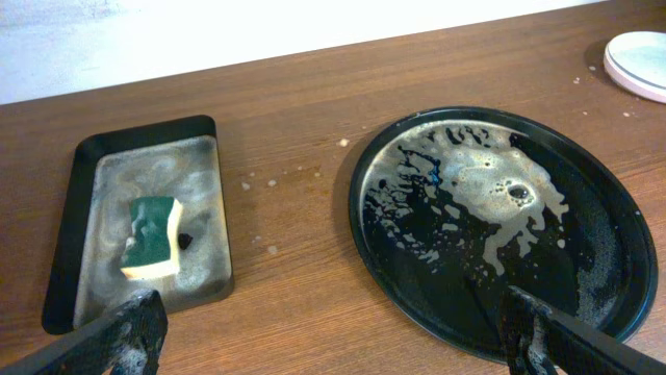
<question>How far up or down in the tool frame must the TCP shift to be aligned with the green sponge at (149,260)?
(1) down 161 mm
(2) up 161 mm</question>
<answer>1</answer>
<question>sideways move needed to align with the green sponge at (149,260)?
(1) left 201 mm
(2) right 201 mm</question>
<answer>1</answer>
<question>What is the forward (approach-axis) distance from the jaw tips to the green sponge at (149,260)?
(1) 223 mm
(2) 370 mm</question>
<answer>1</answer>
